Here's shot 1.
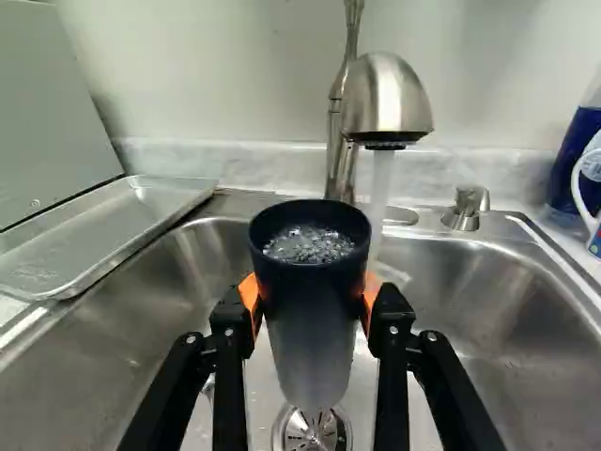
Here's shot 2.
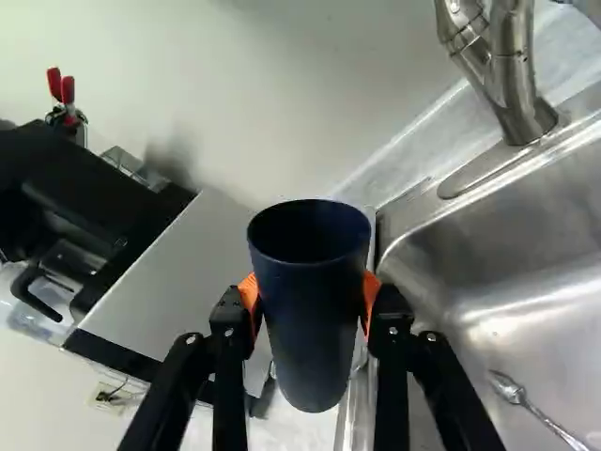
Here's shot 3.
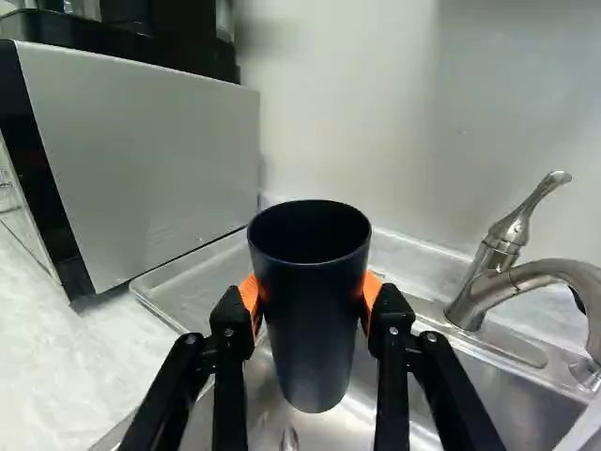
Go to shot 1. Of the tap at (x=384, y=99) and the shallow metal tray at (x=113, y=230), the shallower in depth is the tap.
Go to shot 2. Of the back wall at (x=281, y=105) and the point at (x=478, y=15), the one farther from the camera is the back wall at (x=281, y=105).
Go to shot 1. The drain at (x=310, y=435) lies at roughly 312 millimeters from the camera.
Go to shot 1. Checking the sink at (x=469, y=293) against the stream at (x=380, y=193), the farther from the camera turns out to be the sink.
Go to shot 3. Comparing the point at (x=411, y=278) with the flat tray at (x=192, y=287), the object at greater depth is the point at (x=411, y=278).
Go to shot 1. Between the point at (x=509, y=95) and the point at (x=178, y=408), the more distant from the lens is the point at (x=509, y=95).
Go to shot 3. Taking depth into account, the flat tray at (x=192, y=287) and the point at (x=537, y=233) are 605 millimeters apart.
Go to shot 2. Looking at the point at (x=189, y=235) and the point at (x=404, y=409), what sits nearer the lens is the point at (x=404, y=409).
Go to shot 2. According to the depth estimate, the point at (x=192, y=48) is 398 millimeters from the camera.
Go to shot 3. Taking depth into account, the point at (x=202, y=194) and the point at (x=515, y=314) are 616 millimeters apart.
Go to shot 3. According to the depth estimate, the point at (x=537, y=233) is 381 millimeters from the camera.
